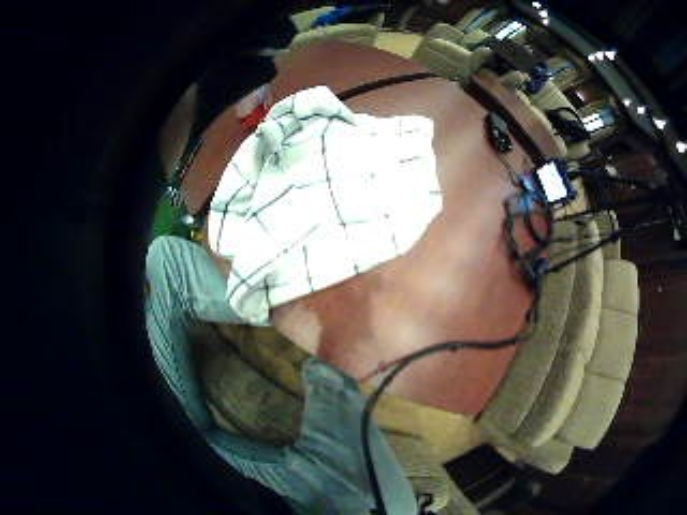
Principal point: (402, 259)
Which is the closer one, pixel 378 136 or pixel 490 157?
pixel 378 136

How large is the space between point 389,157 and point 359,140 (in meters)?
0.05

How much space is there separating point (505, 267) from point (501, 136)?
13.73 inches

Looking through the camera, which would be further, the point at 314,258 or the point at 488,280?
the point at 488,280

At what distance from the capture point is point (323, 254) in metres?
0.19

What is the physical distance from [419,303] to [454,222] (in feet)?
0.47

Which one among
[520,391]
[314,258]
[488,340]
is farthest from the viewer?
[520,391]

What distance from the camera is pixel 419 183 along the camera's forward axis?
0.25 m

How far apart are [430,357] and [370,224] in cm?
20.6

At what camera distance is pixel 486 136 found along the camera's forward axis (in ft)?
1.12

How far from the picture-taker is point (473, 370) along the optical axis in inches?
9.52

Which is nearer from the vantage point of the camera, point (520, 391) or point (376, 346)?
point (376, 346)

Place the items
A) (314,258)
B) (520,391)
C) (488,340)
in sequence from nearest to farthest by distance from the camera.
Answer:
(314,258), (488,340), (520,391)

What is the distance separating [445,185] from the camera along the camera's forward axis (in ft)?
0.92

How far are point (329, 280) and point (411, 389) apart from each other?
195 mm

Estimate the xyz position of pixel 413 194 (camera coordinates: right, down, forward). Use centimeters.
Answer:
(1.5, -9.4, 24.0)

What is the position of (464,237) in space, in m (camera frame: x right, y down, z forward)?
(0.104, -0.038, 0.282)

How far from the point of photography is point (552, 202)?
1.251 ft

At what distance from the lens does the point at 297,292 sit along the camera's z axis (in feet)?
0.57

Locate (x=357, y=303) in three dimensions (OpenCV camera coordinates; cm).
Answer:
(-5.8, 5.6, 21.6)

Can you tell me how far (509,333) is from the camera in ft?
0.90

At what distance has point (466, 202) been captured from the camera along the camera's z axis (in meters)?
0.29

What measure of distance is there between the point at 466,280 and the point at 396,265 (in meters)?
0.12
